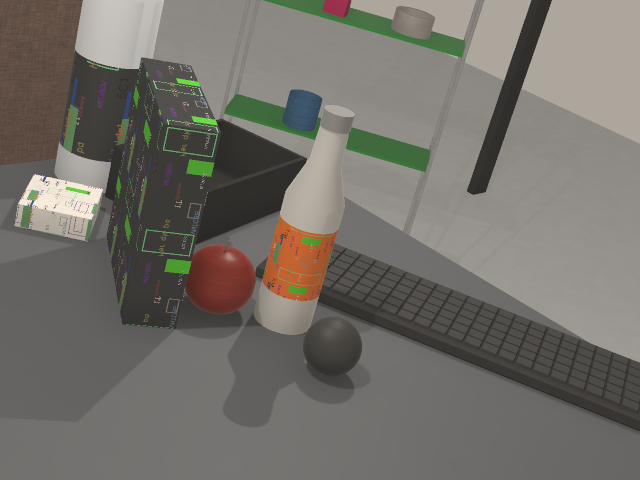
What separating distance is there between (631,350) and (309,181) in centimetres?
261.8

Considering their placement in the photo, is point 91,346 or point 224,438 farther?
point 91,346

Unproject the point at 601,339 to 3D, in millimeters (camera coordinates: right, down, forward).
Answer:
(886, 313, 3455)

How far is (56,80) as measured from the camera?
161.1 centimetres

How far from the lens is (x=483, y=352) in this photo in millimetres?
1146

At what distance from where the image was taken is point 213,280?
106.4 centimetres

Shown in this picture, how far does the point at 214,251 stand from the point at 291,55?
4.533 metres

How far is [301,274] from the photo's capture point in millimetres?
1075

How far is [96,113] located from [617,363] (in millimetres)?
644

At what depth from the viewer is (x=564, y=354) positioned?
118.3cm

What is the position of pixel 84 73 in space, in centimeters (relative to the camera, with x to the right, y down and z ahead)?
(-26.5, -18.7, 123.5)

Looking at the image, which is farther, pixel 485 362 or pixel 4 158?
pixel 4 158

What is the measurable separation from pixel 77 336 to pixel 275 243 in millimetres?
212

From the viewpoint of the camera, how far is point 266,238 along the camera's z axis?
1296mm

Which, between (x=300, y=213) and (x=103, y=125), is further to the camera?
(x=103, y=125)

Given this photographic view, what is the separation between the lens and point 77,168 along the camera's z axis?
4.191ft

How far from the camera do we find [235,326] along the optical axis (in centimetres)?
109.2
